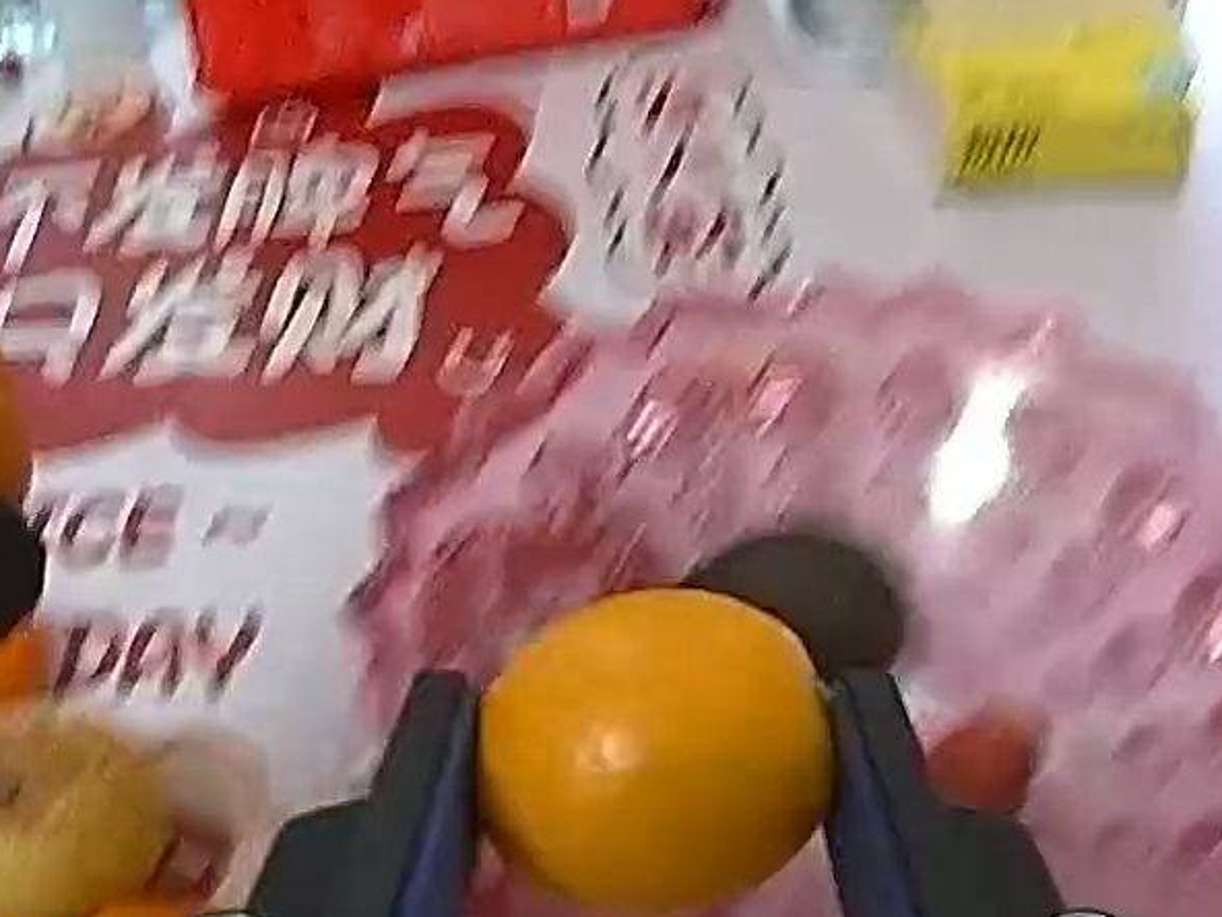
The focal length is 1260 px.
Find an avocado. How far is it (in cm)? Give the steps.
Position in the image: (822, 587)
Edge pixels: (737, 541), (902, 650)
Size in the image = √((902 - 737)² + (650 - 541)²) = 198 px
Actual size ≈ 5.7 cm
Depth = focal length · actual size / size in the image = 1260 · 5.7 / 198 = 36.3 cm
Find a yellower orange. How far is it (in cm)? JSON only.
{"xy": [657, 750], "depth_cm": 10.2}
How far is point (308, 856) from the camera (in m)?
0.09
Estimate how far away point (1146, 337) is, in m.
0.51
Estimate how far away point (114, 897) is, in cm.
29.2
